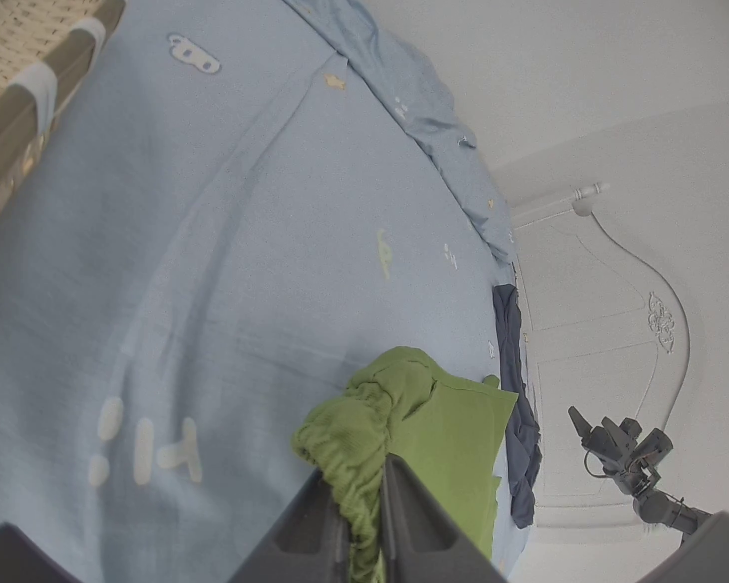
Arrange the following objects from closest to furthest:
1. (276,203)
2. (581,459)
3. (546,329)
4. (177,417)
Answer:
(177,417) → (276,203) → (581,459) → (546,329)

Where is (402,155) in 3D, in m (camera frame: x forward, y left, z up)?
(0.373, -0.057, 0.207)

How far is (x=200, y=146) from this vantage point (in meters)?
0.127

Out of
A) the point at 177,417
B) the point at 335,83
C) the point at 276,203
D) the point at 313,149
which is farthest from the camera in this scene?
the point at 335,83

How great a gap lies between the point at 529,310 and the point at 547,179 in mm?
843

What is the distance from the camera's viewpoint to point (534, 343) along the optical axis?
2.964 feet

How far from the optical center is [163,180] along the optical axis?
0.349 ft

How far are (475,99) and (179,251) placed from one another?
165.4 cm

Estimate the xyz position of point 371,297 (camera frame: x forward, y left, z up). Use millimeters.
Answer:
(214, -6, -4)

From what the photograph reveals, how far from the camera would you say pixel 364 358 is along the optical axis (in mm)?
186

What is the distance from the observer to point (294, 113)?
20.3 cm

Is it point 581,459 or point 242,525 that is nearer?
point 242,525

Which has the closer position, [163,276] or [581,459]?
[163,276]

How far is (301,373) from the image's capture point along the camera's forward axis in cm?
14.1

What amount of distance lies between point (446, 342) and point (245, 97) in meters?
0.319

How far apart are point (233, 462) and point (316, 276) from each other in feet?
0.393

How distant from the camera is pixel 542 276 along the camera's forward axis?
3.275 feet

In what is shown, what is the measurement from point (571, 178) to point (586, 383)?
3.544 ft

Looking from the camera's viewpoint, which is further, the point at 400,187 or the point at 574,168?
the point at 574,168

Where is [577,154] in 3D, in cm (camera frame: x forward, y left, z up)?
(115.5, -122.5, 82.8)

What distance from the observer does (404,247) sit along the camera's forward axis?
0.288 meters

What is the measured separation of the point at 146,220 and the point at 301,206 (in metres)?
0.103

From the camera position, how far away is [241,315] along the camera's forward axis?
0.404ft
